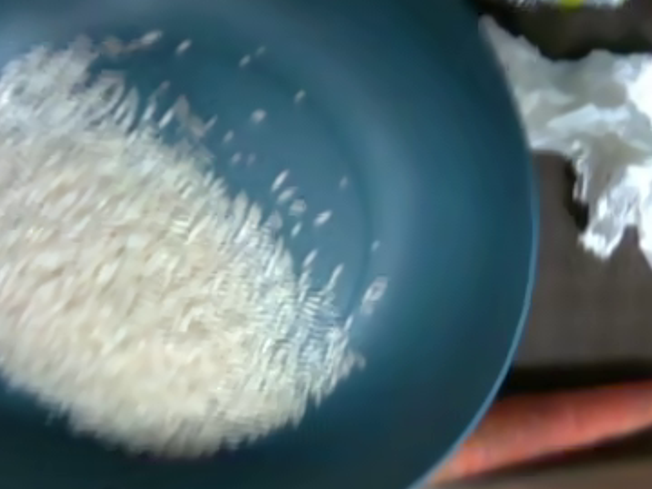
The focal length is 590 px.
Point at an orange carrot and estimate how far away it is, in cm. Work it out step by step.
Location: (564, 428)
Edges: (549, 394), (563, 452)
Apparent size = √((563 - 549)² + (452 - 394)²) = 60 px
Real size ≈ 2.4 cm
Distance from the camera = focal length × real size / apparent size = 590 × 2.4 / 60 = 23.6 cm
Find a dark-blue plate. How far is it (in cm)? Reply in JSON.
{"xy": [428, 149], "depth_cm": 19.0}
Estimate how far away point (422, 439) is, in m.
0.20
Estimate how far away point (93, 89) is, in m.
0.18
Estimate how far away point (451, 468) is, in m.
0.22
